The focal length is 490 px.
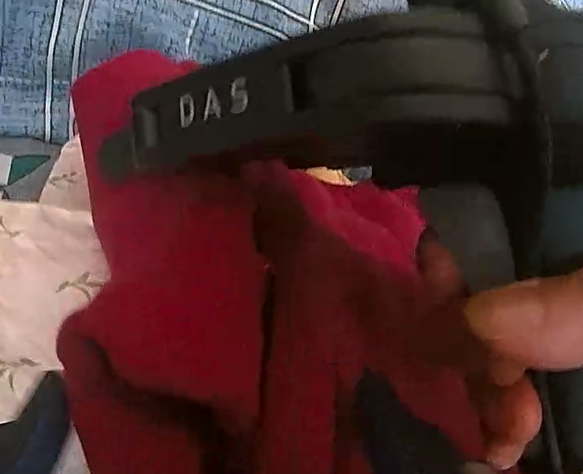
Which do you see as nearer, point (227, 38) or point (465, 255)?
point (465, 255)

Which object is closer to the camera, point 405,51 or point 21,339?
point 405,51

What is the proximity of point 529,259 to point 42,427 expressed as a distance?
0.110 m

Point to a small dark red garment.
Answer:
[238,365]

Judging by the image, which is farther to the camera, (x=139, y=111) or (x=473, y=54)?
(x=139, y=111)

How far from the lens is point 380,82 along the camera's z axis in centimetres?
6.8

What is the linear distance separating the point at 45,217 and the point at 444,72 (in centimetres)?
17.0

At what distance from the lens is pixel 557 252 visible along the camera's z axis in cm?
9.7

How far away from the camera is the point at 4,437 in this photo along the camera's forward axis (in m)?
0.077

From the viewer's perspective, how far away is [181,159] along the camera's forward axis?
0.299ft

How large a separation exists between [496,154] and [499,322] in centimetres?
3.9

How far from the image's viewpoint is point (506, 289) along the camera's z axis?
0.100 metres

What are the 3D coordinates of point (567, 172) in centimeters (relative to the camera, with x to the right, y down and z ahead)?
(4.7, -1.1, 7.1)

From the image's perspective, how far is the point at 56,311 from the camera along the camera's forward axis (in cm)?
14.8

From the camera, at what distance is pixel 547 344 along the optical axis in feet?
0.297

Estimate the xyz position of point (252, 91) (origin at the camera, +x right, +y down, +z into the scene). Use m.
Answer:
(-0.006, -0.024, 0.079)

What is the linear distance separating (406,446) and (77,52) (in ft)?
0.769

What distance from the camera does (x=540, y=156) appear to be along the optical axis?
71mm
